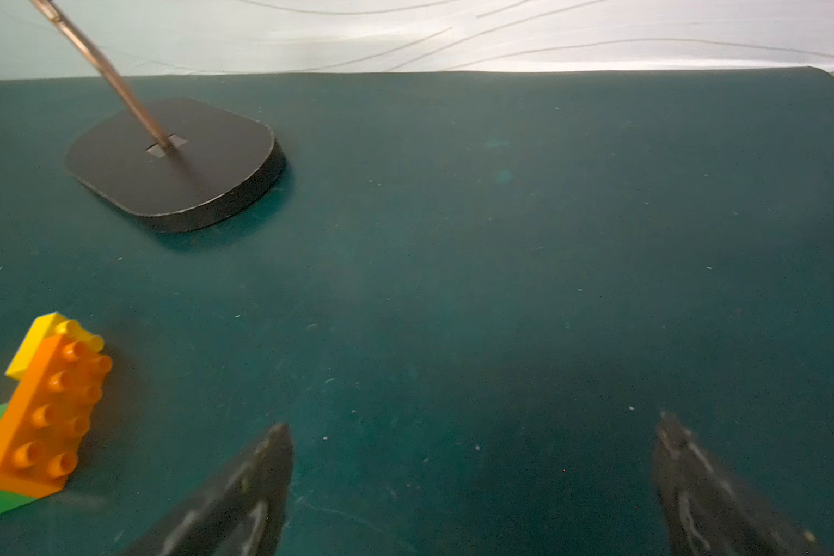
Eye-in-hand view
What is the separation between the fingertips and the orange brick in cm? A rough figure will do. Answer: about 22 cm
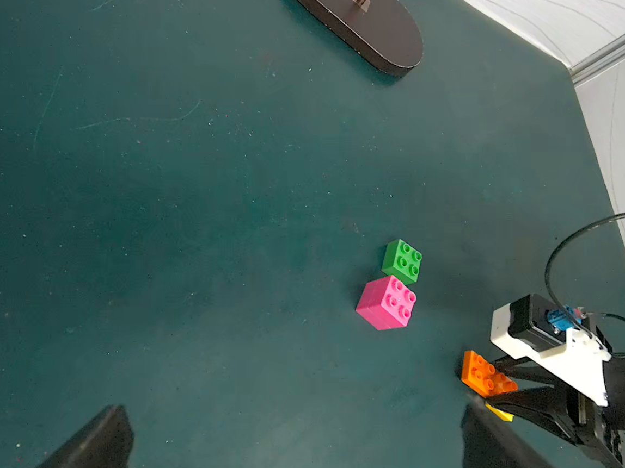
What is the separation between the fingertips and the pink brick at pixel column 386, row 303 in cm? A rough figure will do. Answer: about 23 cm
